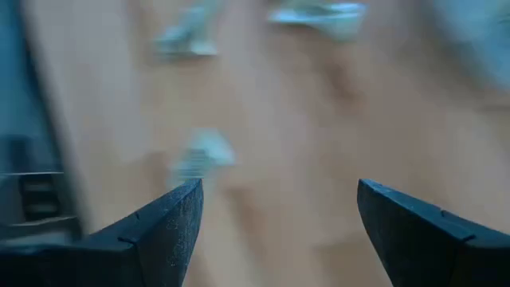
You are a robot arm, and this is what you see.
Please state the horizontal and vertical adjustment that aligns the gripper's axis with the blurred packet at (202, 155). 2.2 inches left and 1.0 inches down
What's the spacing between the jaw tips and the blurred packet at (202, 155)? 4.5 inches
